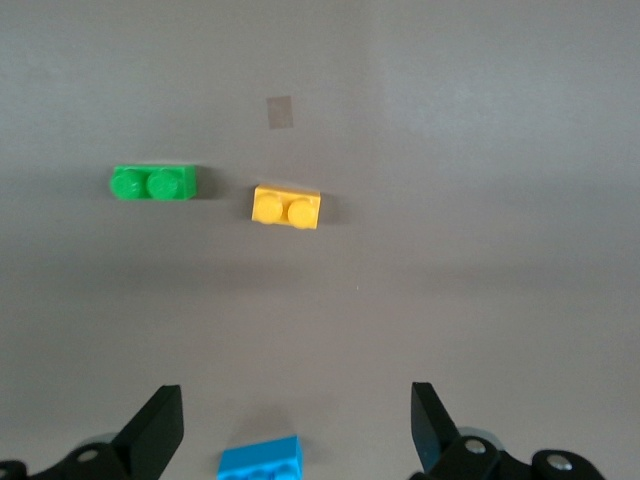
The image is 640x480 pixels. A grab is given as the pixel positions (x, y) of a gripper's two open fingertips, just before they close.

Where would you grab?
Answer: [[283, 231], [290, 179]]

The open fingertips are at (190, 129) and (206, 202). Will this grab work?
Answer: No

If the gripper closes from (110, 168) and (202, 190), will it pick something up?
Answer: Yes

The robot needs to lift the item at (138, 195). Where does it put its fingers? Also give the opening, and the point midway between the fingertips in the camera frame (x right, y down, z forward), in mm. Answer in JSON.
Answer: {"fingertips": [[154, 154], [159, 207]], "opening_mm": 50, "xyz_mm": [-157, -59, 364]}

